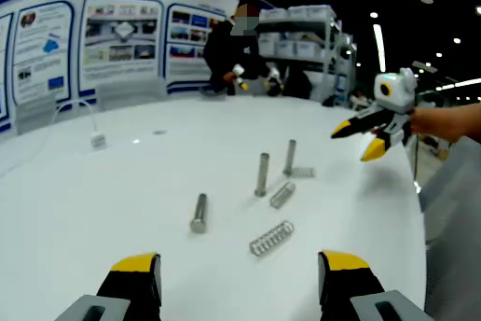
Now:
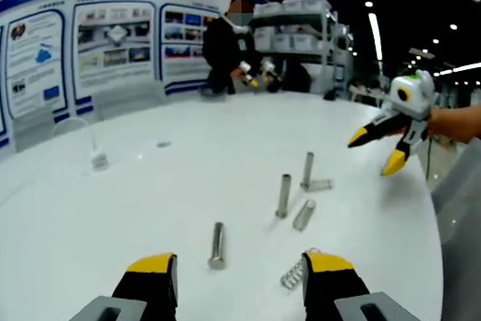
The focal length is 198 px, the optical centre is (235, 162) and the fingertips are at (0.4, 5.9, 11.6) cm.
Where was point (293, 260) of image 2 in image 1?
[264, 230]
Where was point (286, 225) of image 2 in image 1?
[263, 202]
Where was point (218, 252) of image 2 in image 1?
[200, 215]
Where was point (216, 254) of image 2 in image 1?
[198, 217]
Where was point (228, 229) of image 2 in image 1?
[211, 199]
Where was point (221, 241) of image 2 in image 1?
[203, 207]
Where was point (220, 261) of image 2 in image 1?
[201, 224]
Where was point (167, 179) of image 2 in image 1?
[159, 160]
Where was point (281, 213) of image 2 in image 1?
[260, 192]
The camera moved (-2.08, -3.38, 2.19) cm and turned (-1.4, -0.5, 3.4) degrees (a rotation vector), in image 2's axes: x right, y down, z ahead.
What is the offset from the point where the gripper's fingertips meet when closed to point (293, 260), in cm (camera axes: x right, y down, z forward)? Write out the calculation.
Same point in image 1: (264, 230)
Lens distortion: too large to triangulate
Estimated depth ≈ 18.0 cm
Right of the camera ≈ 6.0 cm
Down from the camera ≈ 10.2 cm
Offset = (right, down, depth) − fingertips = (6.0, 10.2, 18.0) − (0.4, 5.9, 11.6) = (5.6, 4.3, 6.4) cm
Would the fingertips close on that exact spot? no
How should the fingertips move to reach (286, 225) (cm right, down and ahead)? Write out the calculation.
Same point in image 1: (263, 202)
Lens distortion: too large to triangulate
Estimated depth ≈ 22.9 cm
Right of the camera ≈ 6.3 cm
Down from the camera ≈ 7.8 cm
Offset = (right, down, depth) − fingertips = (6.3, 7.8, 22.9) − (0.4, 5.9, 11.6) = (5.9, 1.9, 11.3) cm
Would the fingertips close on that exact spot? no
